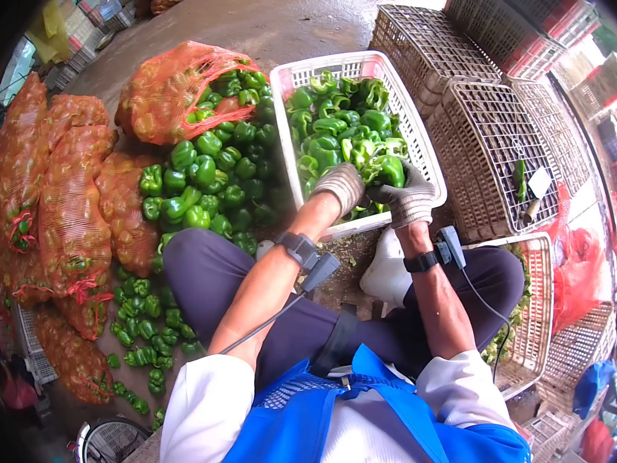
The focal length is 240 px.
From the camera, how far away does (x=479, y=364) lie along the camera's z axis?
23.2 centimetres

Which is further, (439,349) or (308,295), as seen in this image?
(308,295)

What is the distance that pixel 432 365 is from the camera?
27.9 cm

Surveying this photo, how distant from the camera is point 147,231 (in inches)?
27.12

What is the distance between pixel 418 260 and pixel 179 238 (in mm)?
351

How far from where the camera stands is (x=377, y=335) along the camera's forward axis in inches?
14.22

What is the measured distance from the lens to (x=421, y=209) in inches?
12.39

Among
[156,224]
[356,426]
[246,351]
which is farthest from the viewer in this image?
[156,224]

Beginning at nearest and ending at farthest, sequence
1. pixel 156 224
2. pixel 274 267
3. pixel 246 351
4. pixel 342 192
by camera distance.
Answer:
pixel 246 351, pixel 274 267, pixel 342 192, pixel 156 224

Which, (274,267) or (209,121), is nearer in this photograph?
(274,267)

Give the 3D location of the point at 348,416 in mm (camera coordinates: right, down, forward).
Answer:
(37, 183, 180)

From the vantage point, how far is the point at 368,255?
29.86 inches

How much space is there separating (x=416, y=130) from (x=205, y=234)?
539mm

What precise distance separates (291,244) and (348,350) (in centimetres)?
20.6

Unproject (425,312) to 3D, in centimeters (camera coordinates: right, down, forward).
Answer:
(18.0, 12.6, 32.1)

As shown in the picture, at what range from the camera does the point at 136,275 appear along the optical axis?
0.726 meters

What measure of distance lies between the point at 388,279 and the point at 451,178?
464 mm

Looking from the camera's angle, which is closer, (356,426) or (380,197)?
(356,426)

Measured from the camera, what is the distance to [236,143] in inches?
28.18

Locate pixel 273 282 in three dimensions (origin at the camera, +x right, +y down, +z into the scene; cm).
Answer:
(-4.7, 6.6, 30.7)

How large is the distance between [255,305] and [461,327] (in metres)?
0.302

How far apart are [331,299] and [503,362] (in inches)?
29.63

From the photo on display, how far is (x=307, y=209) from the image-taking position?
0.345m
